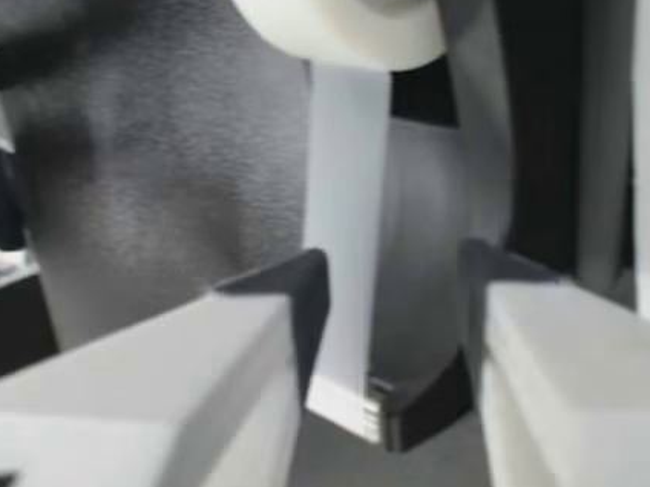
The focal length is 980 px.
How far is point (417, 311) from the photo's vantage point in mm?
180

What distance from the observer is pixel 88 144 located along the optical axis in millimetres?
364

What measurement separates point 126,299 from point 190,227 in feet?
0.24

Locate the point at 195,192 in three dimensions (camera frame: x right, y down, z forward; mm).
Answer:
(-42, -17, 319)

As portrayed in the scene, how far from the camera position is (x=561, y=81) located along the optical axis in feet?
0.53

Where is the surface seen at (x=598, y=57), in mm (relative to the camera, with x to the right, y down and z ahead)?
(47, -32, 167)

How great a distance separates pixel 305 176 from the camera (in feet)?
0.89

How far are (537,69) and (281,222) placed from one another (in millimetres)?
141

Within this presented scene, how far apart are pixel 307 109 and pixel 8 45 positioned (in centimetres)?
17.4

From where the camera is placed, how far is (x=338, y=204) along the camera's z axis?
0.584 feet

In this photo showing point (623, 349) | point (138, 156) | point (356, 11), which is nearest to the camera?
point (623, 349)

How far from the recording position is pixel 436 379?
171mm

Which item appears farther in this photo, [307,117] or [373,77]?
[307,117]

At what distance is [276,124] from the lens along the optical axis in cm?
27.3

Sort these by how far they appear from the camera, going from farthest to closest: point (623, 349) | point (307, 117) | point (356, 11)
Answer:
point (307, 117) > point (356, 11) > point (623, 349)

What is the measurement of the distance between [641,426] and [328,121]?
0.394ft

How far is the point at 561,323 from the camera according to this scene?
8.6cm

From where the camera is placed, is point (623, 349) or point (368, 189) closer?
point (623, 349)

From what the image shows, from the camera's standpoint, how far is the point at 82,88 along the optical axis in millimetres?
350

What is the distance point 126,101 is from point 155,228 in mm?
47

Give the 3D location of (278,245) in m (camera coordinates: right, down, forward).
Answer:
(-0.014, 0.001, 0.294)

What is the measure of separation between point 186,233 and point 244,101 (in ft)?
0.23

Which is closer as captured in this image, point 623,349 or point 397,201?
point 623,349
